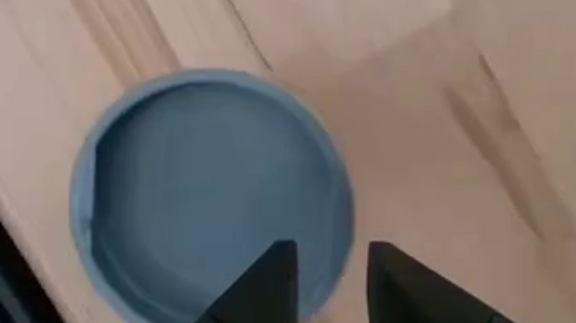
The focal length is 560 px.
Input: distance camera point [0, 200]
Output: 217 millimeters.
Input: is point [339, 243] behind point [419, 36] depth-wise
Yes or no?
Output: No.
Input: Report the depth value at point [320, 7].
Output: 198 millimeters.
